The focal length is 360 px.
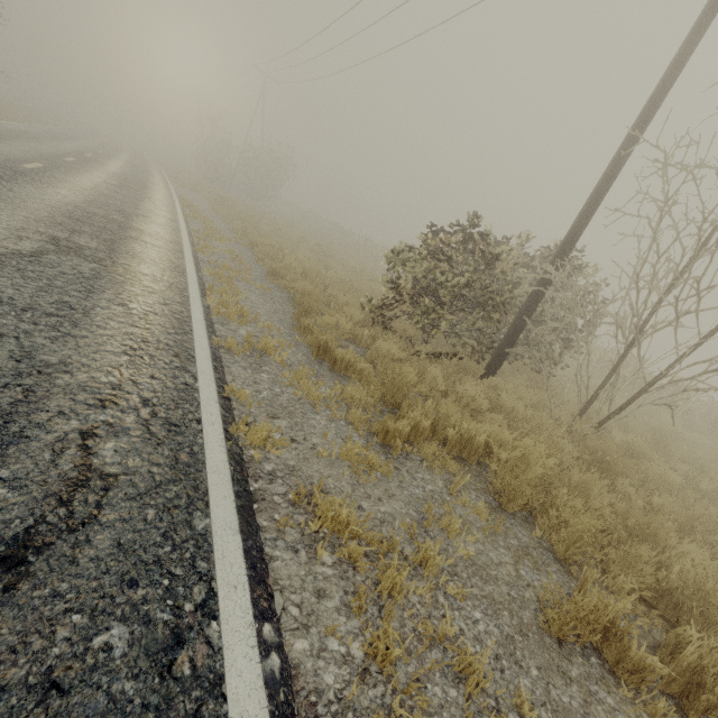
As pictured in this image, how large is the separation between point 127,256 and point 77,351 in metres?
3.57

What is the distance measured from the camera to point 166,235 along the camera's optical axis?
8.62 metres

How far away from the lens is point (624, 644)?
2.51 meters

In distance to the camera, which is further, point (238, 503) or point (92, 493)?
point (238, 503)

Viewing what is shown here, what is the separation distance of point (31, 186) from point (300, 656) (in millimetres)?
10012

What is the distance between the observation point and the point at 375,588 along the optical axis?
7.85 feet

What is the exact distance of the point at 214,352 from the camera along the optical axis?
14.1ft

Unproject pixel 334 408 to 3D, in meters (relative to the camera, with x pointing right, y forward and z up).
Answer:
(-0.29, 4.37, -0.61)

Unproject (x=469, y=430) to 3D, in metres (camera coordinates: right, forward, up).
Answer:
(1.39, 4.51, -0.89)

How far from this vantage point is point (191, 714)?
1394 mm

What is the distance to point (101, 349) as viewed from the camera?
329cm

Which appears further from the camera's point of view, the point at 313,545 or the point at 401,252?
the point at 401,252

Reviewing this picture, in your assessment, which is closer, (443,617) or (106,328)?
(443,617)

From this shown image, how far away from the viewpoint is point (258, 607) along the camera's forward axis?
1.88m

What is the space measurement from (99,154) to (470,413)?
24371 mm

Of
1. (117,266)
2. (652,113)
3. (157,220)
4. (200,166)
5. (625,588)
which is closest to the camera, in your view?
(625,588)

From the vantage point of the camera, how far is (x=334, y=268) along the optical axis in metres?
13.9

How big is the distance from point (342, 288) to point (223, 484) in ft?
27.1

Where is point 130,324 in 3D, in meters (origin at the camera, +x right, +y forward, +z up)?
(-2.50, 3.93, 0.37)

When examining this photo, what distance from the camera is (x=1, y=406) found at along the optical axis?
7.47 ft

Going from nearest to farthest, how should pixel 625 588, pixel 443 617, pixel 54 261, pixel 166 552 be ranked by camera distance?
pixel 166 552, pixel 443 617, pixel 625 588, pixel 54 261
